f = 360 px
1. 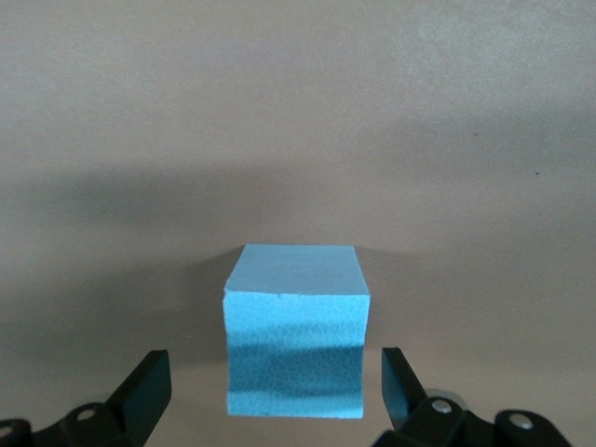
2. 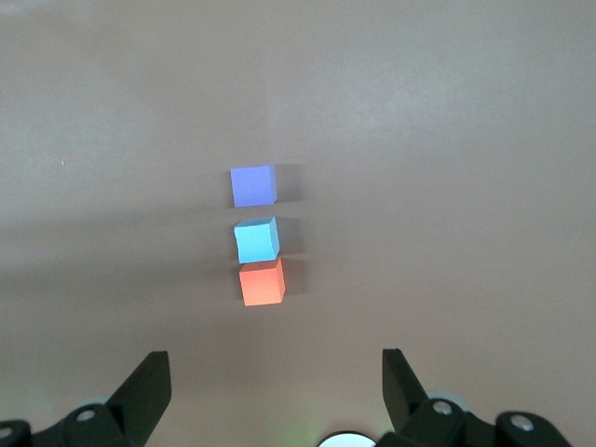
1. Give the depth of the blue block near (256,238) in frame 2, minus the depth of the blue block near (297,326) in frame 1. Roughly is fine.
17 inches.
